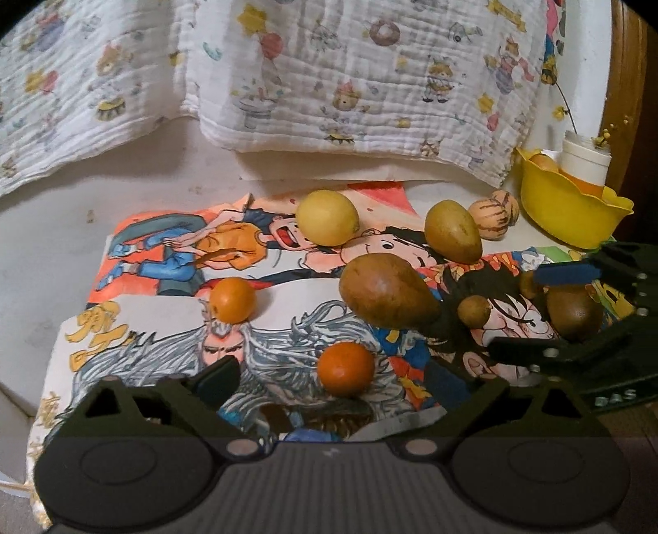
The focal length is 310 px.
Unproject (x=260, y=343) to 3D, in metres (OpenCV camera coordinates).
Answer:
(-0.050, 0.041, 0.206)

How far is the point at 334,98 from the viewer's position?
274mm

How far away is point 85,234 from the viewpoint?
0.970 ft

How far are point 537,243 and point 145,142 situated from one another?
514 mm

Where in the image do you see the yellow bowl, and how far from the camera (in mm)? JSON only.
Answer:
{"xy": [572, 214], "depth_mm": 312}

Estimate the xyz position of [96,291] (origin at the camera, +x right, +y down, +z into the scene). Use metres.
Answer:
(-0.221, 0.006, 0.223)

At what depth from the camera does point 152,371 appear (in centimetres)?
16.9

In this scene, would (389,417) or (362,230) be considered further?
(362,230)

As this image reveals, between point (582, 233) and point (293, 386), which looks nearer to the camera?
point (293, 386)

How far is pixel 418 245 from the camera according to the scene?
1.060ft

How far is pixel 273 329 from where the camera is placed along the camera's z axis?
0.216 m

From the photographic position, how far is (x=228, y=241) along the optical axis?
0.294 meters

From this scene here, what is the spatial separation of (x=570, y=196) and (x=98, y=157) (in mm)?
583

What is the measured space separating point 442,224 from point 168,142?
0.306m

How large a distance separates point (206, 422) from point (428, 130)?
0.377 metres

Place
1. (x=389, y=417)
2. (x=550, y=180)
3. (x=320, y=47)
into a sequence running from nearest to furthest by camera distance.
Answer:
(x=389, y=417), (x=320, y=47), (x=550, y=180)

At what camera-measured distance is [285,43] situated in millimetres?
209

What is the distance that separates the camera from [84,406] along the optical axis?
6.1 centimetres
